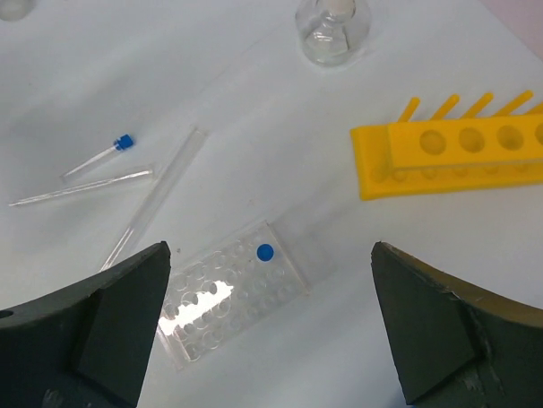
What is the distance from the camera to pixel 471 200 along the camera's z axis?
1.177 feet

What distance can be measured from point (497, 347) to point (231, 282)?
28.8cm

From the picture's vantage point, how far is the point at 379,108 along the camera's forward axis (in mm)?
384

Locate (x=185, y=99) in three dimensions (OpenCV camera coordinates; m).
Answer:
(-0.095, -0.114, 0.386)

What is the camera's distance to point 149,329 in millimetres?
124

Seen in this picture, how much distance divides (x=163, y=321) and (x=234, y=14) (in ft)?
1.145

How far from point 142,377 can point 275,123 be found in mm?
303

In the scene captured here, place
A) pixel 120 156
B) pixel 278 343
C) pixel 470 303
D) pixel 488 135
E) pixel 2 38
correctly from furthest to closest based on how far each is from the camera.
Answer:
1. pixel 2 38
2. pixel 120 156
3. pixel 278 343
4. pixel 488 135
5. pixel 470 303

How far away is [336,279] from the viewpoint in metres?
0.338

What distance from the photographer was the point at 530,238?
0.348 m

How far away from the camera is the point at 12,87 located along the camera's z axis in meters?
0.391

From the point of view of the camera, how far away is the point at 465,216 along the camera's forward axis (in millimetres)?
354

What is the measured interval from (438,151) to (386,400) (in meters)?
0.223

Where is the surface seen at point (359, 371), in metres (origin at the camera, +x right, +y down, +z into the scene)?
(0.081, 0.154, 0.317)

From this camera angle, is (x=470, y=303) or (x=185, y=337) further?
(x=185, y=337)

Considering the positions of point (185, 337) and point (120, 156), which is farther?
point (120, 156)

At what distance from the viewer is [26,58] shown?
400mm

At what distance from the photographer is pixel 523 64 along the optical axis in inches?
15.69

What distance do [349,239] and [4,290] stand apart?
341 millimetres

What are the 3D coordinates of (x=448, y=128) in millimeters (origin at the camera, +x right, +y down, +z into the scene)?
(142, -60, 280)

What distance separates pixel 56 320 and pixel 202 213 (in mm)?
284

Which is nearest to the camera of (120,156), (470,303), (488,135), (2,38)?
(470,303)

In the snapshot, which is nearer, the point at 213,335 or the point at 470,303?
the point at 470,303
